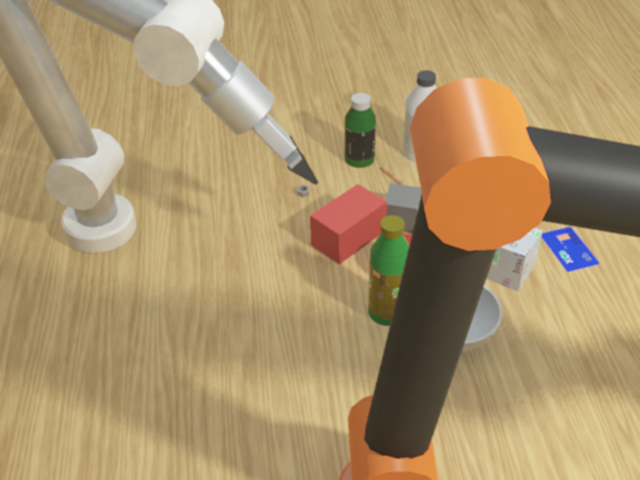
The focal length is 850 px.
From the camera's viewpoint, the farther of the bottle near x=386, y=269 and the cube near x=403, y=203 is the cube.
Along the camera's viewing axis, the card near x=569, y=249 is 1.26 metres out.
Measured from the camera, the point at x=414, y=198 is 1.28 metres away.
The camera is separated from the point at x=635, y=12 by 1.78 metres.
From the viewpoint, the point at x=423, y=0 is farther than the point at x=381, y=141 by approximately 0.37 metres.
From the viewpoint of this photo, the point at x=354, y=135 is 1.37 metres away.
